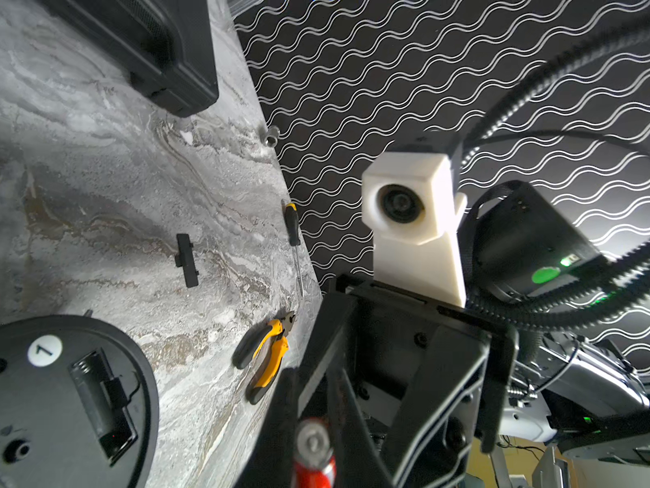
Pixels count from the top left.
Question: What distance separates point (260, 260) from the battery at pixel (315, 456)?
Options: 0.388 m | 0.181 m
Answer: 0.388 m

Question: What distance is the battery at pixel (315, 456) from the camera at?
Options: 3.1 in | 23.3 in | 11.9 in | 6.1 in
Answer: 3.1 in

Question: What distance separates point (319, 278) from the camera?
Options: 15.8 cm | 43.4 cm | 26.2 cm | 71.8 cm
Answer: 71.8 cm

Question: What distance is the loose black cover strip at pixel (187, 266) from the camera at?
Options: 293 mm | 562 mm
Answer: 293 mm

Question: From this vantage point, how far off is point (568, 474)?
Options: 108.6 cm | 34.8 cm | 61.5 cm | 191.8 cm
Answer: 34.8 cm

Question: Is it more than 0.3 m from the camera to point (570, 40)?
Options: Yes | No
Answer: Yes

